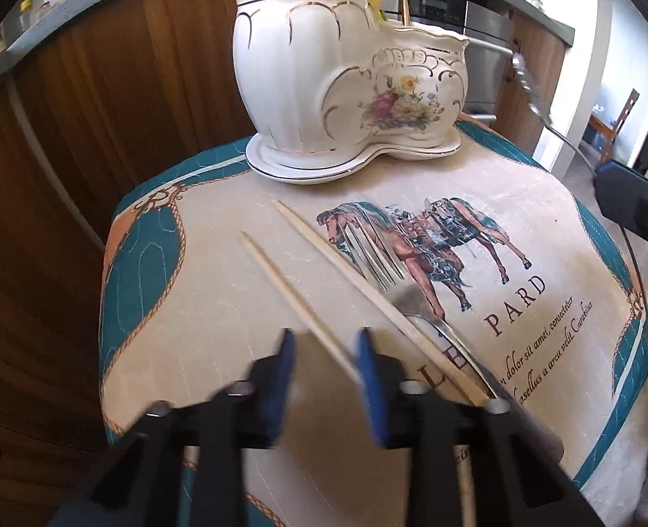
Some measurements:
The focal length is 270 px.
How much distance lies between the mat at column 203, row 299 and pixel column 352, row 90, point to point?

Approximately 14.4 cm.

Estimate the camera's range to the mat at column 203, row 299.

Approximately 14.3 cm.

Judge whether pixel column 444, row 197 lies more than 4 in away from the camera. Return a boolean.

True

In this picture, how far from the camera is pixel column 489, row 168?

Approximately 21.2 cm.

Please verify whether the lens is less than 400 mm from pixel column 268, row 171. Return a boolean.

True

